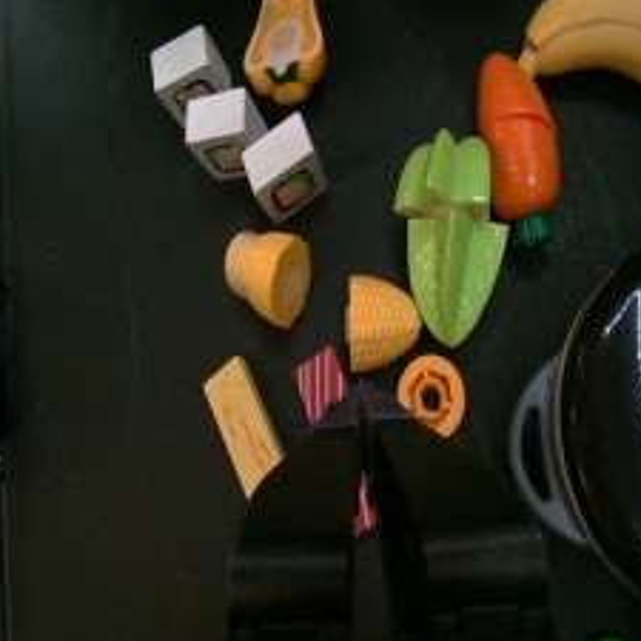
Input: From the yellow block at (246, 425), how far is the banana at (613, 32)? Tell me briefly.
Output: roughly 24.4 centimeters
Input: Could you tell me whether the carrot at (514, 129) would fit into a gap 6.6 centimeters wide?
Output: yep
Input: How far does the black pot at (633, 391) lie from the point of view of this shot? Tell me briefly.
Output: Roughly 15.5 centimeters.
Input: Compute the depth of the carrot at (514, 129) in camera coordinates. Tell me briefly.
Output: Roughly 22.0 centimeters.
